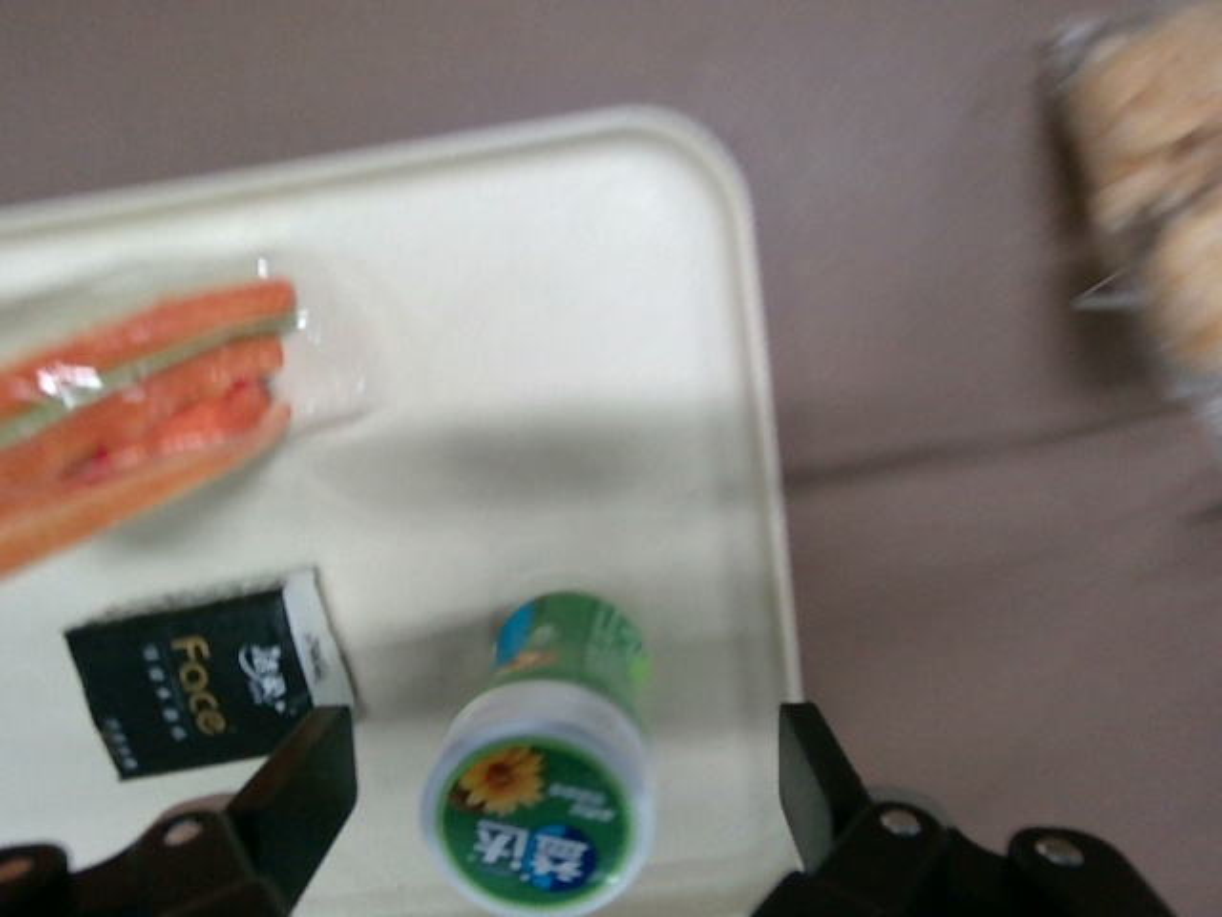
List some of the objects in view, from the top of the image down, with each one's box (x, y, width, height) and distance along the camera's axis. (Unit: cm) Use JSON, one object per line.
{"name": "packaged bread", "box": [1050, 2, 172, 267], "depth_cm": 18.3}
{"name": "white tray", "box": [0, 109, 800, 806], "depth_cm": 22.8}
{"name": "packaged sandwich", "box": [0, 258, 307, 317], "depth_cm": 17.7}
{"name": "green plastic bottle", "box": [420, 592, 235, 325], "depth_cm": 16.4}

